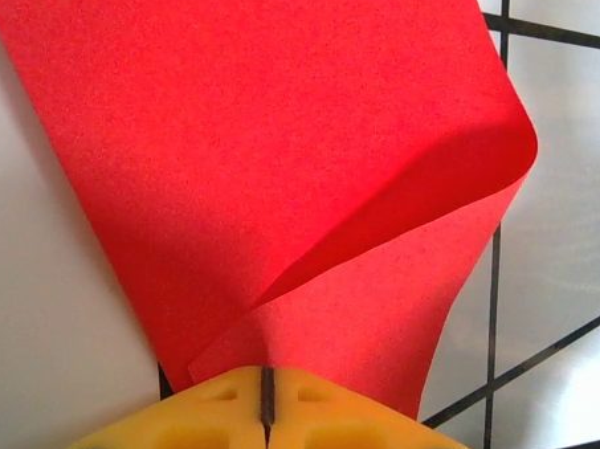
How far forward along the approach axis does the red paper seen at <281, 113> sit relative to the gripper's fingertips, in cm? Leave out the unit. 2.3
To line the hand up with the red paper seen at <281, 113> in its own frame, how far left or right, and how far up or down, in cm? 0.2 to the right, 4.5 up
